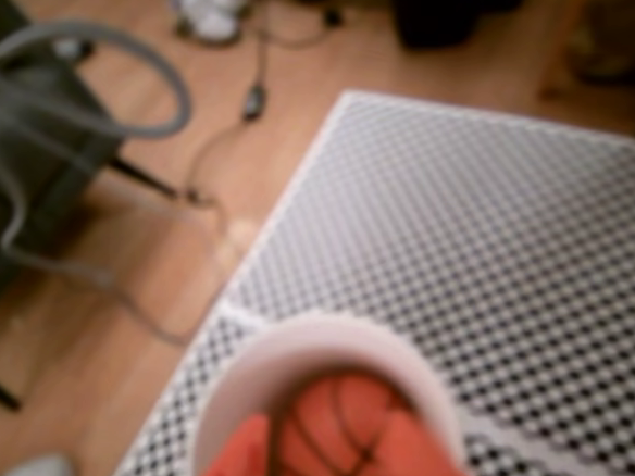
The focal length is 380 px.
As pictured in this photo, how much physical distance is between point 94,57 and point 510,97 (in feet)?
4.528

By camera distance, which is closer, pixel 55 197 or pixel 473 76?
pixel 55 197

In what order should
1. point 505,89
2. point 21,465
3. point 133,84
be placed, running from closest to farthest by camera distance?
point 21,465, point 505,89, point 133,84

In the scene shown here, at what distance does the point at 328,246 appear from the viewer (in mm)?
266

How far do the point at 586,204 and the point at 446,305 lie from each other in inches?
4.43

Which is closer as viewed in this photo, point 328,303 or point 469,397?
point 469,397

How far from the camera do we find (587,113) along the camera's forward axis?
843mm

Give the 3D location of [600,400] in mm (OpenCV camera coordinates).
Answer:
(146, 84, 192)

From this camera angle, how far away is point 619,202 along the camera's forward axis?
0.784 feet

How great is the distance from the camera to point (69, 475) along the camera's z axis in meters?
0.712

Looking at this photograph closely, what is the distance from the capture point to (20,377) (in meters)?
0.874

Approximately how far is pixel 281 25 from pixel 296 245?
114.5 cm

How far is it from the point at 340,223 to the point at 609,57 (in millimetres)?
964

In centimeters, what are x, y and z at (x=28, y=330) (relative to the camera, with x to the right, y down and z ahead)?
(-72.1, 23.2, 93.1)

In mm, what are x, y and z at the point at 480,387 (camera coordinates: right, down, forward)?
(89, 82, 207)

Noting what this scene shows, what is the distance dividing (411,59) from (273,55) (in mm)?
405

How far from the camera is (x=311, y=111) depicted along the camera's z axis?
1017mm

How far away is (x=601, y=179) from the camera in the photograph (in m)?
0.248

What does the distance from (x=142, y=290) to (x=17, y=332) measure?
351 millimetres

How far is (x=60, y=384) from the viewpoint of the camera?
0.846 meters

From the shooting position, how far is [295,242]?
0.893ft

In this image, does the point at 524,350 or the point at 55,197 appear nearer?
the point at 524,350

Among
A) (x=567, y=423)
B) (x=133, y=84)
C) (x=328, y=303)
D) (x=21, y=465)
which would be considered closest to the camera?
(x=567, y=423)
